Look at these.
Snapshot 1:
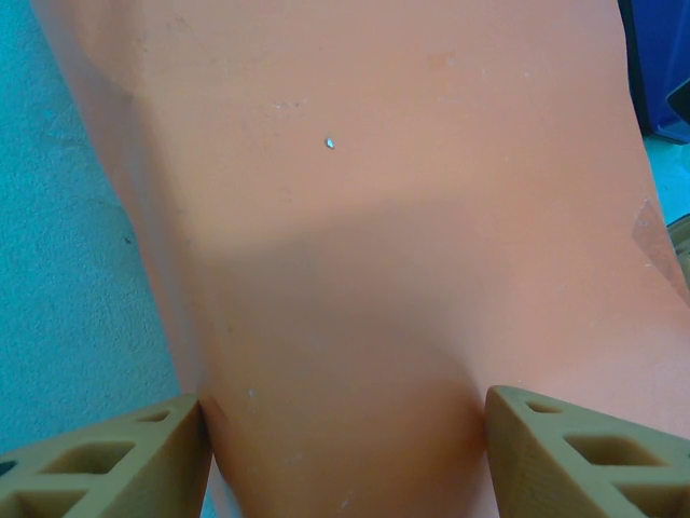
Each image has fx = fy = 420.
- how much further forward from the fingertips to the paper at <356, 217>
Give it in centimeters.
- 1.8 centimetres.
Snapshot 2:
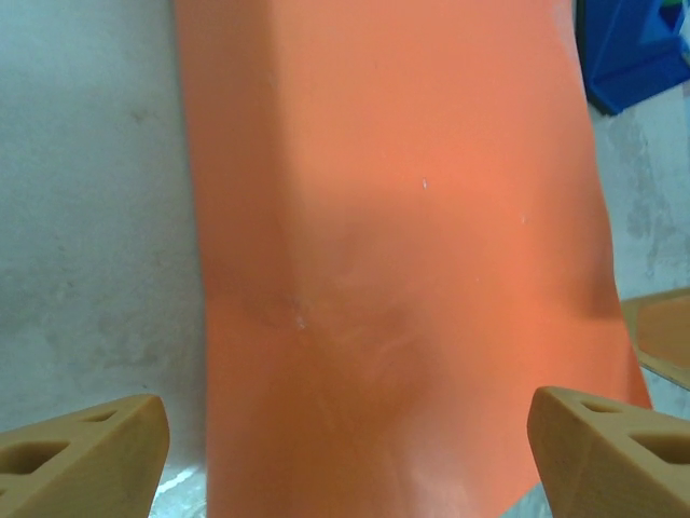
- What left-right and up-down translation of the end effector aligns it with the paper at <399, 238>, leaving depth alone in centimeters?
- Right: 1.5 centimetres, up: 2.7 centimetres.
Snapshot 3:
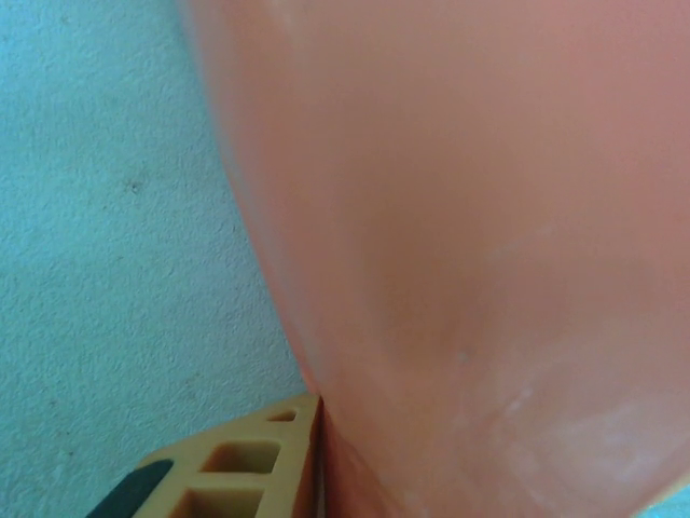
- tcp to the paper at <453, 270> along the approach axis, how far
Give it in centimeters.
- 2.1 centimetres.
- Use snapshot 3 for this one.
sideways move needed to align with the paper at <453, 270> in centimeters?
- Right: 2.6 centimetres.
